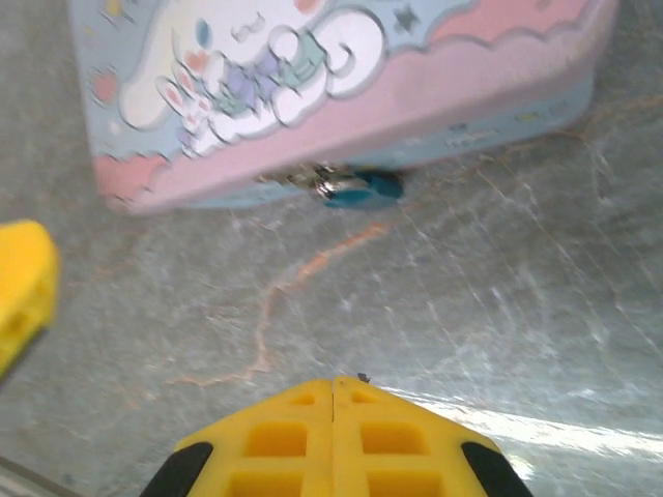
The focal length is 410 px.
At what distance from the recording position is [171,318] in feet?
0.857

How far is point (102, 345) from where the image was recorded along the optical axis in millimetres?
308

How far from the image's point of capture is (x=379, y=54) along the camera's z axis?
0.095m

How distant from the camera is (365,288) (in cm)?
18.5

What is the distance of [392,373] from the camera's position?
18.1 centimetres

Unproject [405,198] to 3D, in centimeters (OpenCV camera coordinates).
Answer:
(3.0, -2.0, 17.2)

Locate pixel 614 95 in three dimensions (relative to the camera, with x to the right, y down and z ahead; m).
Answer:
(0.092, -0.049, 0.132)

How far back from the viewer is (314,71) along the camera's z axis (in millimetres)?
104

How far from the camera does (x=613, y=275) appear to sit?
13.5 cm

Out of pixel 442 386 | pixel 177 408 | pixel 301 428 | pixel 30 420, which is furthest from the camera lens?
pixel 30 420

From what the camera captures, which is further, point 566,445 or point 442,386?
point 442,386

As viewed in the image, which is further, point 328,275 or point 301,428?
point 328,275

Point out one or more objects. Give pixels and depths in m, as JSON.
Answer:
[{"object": "padlock", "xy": [357, 188], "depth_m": 0.147}]

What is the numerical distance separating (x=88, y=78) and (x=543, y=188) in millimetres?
180

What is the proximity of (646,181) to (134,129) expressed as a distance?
0.175 metres

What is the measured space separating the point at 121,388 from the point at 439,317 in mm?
252

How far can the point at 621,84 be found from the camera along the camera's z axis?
5.15 inches

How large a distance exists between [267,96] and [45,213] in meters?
0.325
